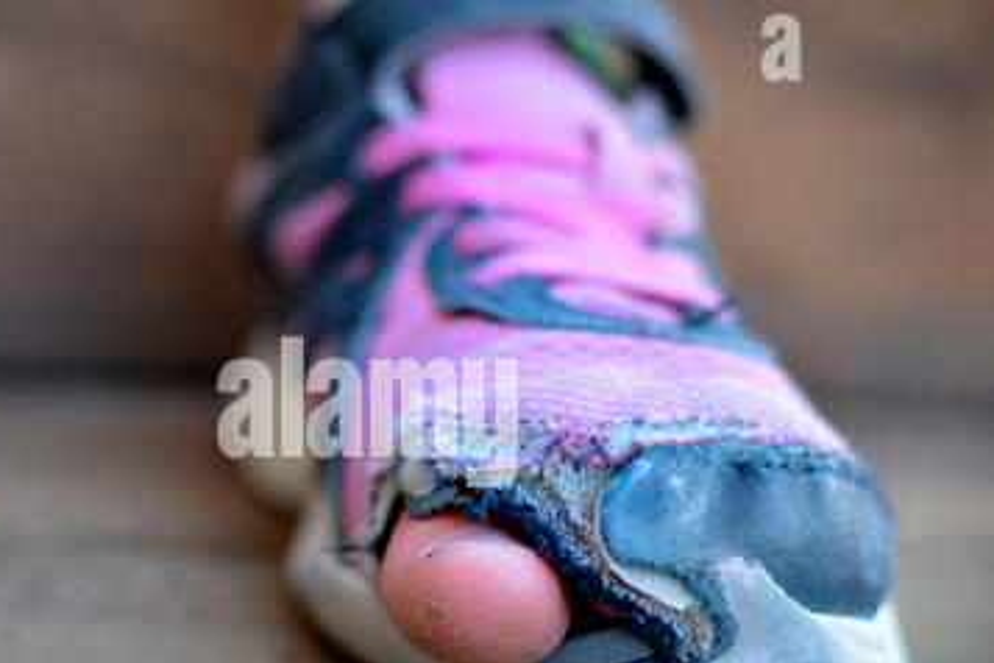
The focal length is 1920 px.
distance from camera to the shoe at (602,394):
0.277 m
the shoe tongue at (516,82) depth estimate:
0.358 m
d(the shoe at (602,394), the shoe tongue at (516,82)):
0.101 m
